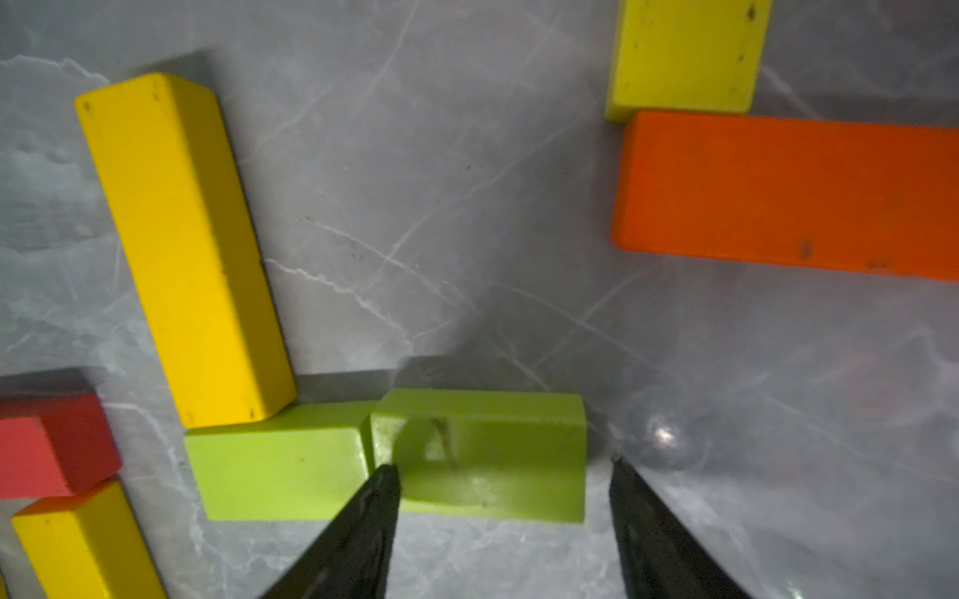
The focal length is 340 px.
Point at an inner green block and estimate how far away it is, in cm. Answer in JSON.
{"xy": [280, 462], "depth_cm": 10.2}
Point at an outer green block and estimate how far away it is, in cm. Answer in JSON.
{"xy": [482, 455], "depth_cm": 9.0}
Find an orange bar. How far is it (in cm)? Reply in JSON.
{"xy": [779, 191], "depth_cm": 7.5}
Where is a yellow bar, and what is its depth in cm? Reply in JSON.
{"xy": [181, 250], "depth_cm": 9.3}
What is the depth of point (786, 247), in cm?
7.6
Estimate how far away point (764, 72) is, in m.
0.08
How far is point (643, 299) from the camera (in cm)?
9.5
